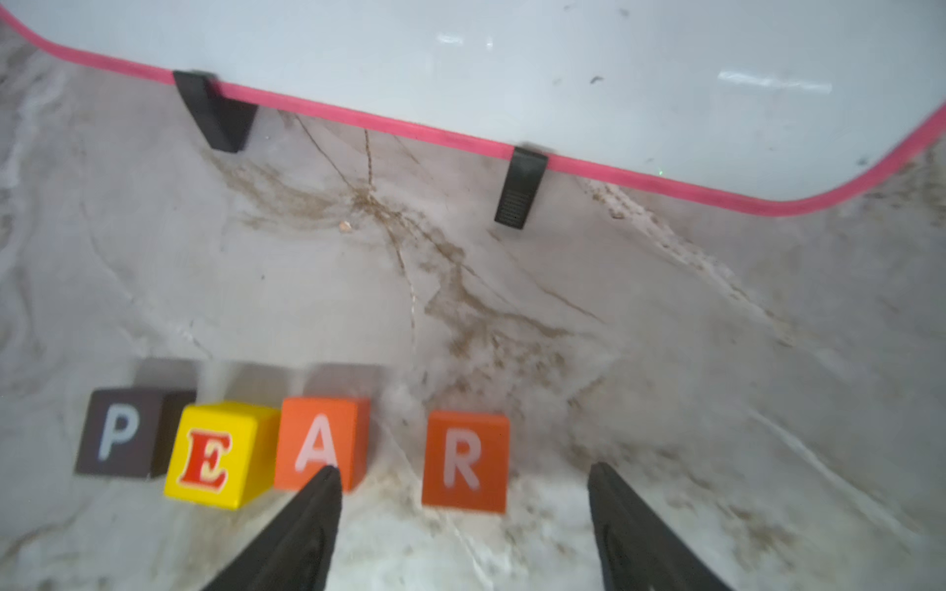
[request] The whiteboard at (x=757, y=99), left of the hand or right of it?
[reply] right
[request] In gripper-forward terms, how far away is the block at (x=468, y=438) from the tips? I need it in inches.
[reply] 0.9
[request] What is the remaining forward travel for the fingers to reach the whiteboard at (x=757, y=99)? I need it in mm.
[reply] 53
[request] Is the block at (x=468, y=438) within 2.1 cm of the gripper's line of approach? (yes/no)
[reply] Yes.
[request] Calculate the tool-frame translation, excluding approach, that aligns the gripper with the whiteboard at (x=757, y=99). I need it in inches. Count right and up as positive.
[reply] (3.4, 3.6)
